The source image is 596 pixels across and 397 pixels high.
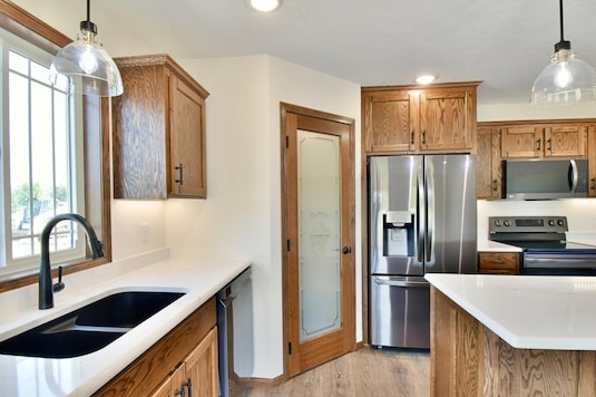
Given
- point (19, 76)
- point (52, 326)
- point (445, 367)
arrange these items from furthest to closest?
point (445, 367)
point (19, 76)
point (52, 326)

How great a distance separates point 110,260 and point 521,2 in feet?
8.49

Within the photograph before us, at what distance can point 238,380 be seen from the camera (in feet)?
7.57

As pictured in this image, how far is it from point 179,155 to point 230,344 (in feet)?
3.86

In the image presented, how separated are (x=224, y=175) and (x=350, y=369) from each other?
1801 mm

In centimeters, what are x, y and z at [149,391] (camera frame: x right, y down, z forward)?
(-47, 61, 99)

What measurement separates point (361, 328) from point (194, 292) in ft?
6.46

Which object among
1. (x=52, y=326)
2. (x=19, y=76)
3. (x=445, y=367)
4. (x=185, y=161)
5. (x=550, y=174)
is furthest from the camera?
(x=550, y=174)

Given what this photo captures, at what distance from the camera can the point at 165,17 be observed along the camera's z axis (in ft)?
6.17

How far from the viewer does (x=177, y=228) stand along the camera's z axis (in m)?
2.40

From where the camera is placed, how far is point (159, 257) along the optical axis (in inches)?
87.5

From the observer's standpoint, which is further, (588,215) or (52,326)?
(588,215)

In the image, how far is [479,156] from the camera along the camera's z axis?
3318mm

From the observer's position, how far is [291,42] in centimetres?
220

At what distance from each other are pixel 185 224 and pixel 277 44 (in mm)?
1428

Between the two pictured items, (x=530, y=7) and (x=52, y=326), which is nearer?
(x=52, y=326)

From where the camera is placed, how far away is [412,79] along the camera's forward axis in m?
2.88

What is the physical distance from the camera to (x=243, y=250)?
236 centimetres

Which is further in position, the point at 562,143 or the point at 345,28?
the point at 562,143

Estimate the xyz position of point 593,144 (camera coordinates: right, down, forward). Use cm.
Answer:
(285, -52, 331)

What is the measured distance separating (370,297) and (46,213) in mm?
2447

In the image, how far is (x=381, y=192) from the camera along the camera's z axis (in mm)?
2848

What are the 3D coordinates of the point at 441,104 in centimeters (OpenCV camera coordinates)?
(127, -83, 299)
